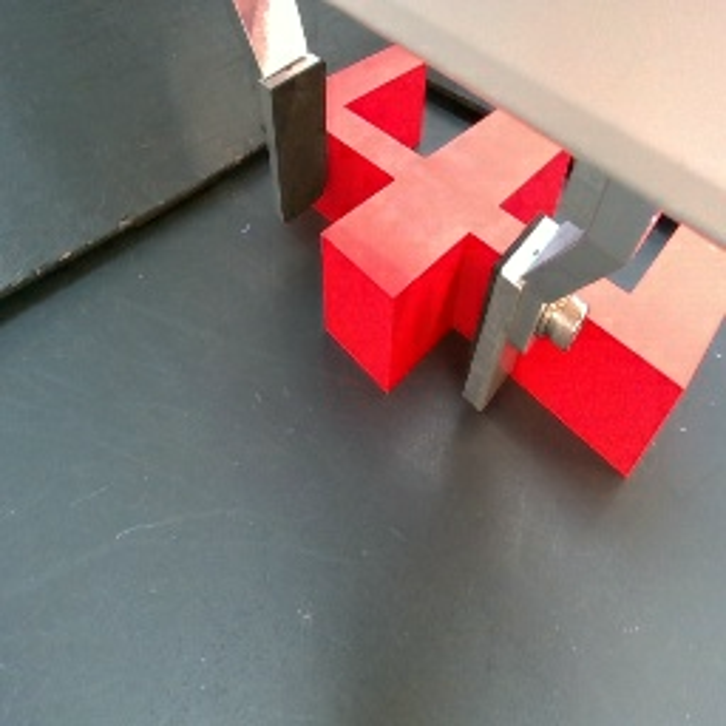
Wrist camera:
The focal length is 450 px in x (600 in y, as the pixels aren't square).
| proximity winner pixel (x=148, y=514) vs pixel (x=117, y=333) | Pixel (x=148, y=514). |
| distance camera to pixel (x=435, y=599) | 108 millimeters. |
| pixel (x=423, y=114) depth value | 235 millimeters. |
